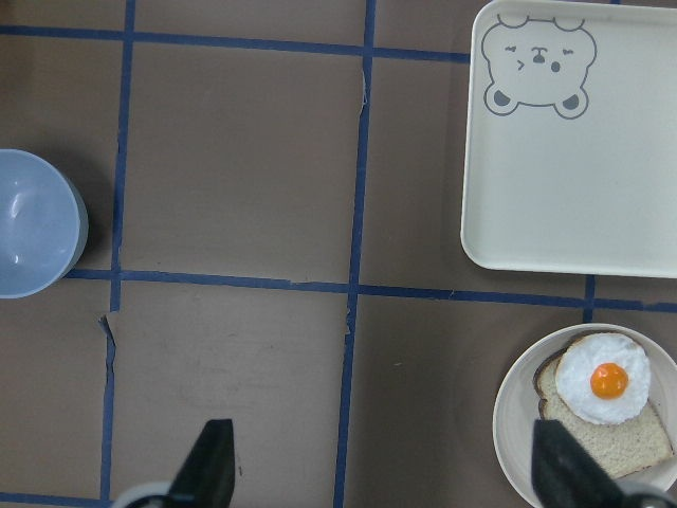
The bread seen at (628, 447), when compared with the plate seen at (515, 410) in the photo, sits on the right.
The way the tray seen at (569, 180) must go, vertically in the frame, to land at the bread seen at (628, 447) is down.
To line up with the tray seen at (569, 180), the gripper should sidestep right.
